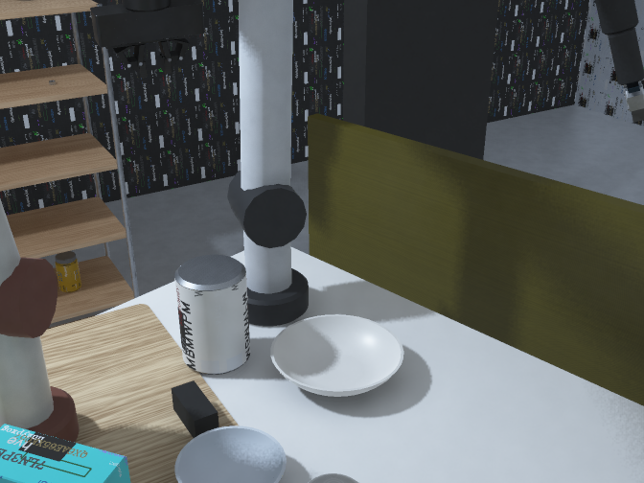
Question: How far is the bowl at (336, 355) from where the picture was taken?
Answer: 0.840 metres

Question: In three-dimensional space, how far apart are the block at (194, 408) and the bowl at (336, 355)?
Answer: 0.185 metres

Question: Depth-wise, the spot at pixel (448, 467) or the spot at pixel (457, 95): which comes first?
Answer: the spot at pixel (448, 467)

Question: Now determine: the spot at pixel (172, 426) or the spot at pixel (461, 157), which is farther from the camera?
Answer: the spot at pixel (461, 157)

